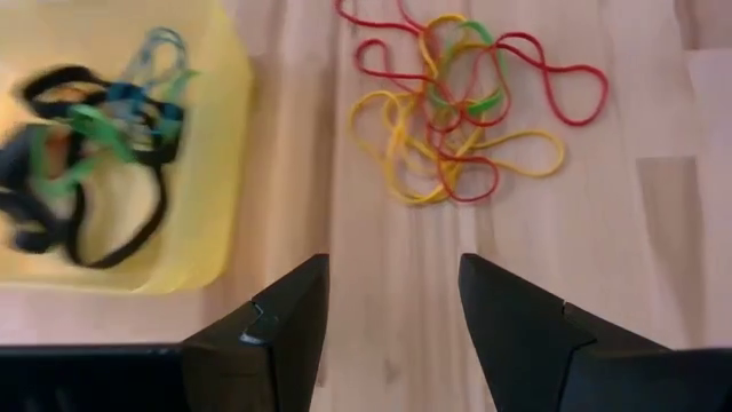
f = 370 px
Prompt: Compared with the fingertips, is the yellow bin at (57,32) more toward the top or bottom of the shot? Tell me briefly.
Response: The yellow bin at (57,32) is closer to the top edge than the fingertips.

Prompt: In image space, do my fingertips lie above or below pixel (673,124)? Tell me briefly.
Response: The fingertips appear below pixel (673,124) in the photo.

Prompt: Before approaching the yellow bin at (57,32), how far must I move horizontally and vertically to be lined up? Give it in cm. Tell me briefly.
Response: 24.0 centimetres left and 8.5 centimetres up, roughly.

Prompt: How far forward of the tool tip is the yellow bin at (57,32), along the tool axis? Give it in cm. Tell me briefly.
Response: Close to 20.1 centimetres.

